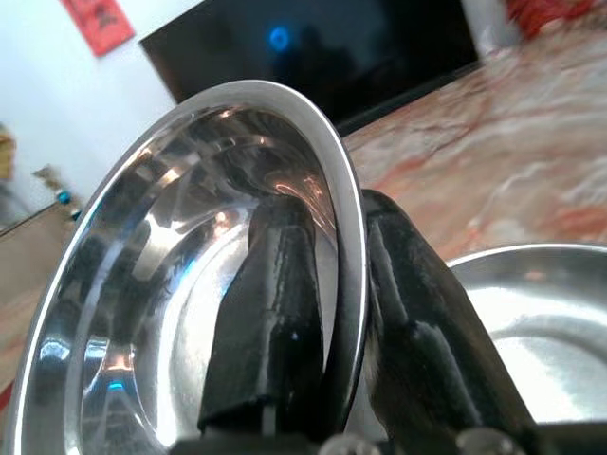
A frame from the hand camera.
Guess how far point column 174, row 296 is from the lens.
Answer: ~17.1 cm.
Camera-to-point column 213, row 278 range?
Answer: ~16.4 cm.
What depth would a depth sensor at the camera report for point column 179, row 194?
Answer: ~16.9 cm.
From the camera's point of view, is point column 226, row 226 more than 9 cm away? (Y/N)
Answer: Y.
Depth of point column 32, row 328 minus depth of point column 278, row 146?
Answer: ~2.5 cm.
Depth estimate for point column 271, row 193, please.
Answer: ~14.7 cm.
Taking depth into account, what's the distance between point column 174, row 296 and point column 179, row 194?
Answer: ~4.5 cm.
